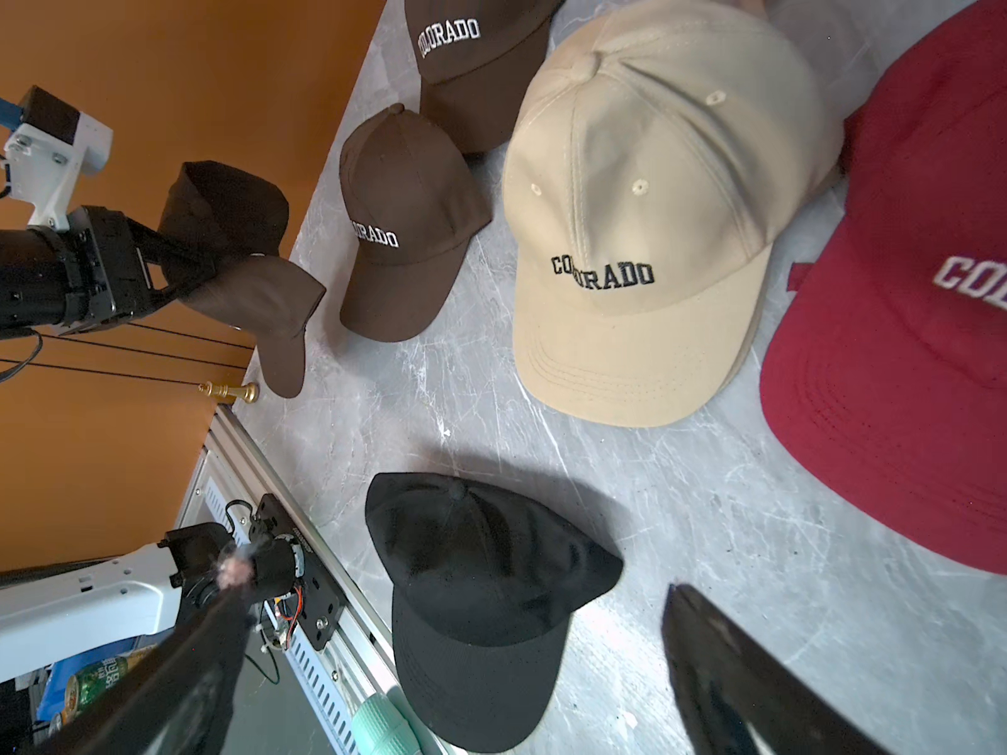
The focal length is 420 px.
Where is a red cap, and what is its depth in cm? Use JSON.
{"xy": [919, 368], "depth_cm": 20.6}
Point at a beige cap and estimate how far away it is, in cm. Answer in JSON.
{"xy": [676, 143], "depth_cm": 23.2}
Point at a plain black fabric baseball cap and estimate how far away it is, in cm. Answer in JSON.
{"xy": [491, 567], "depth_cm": 29.9}
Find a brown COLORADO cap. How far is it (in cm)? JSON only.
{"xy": [226, 211], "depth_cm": 39.0}
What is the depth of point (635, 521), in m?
0.31
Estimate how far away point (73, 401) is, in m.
0.58
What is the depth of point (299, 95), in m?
0.61
